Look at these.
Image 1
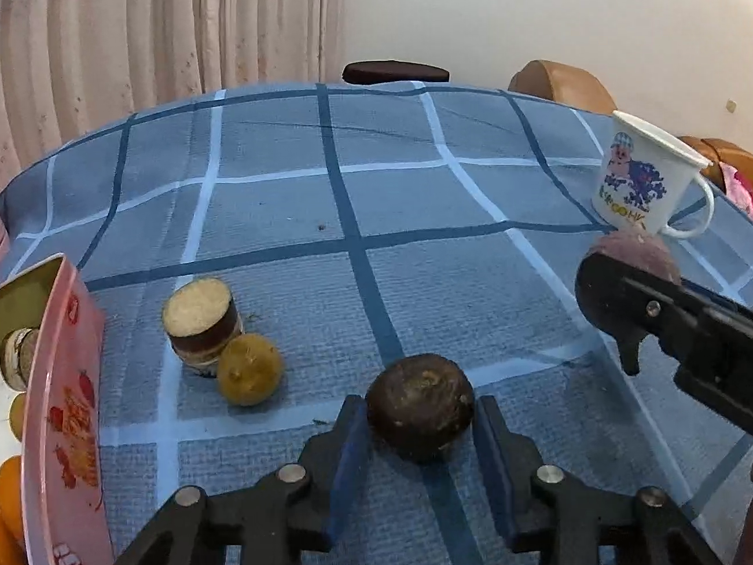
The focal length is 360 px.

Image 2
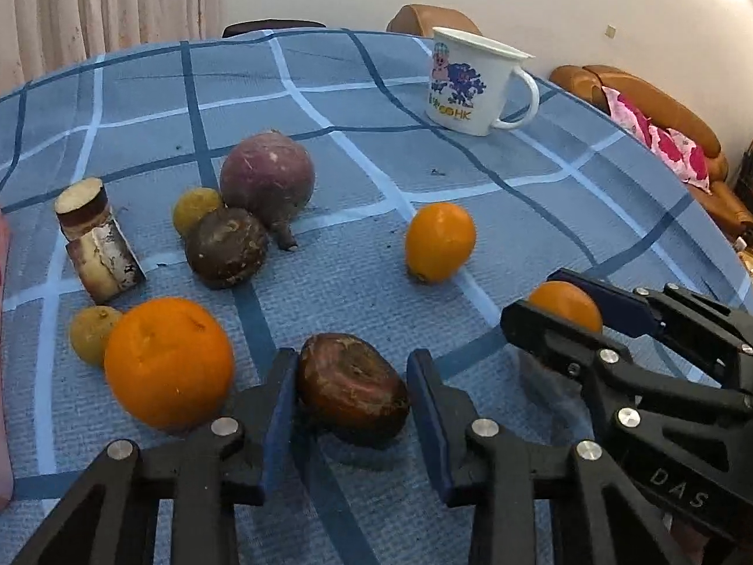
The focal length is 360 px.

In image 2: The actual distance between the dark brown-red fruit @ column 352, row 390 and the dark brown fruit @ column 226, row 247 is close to 3.3 inches.
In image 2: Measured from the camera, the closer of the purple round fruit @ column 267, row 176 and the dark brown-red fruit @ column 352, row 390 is the dark brown-red fruit.
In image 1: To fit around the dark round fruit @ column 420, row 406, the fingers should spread 1.4 inches.
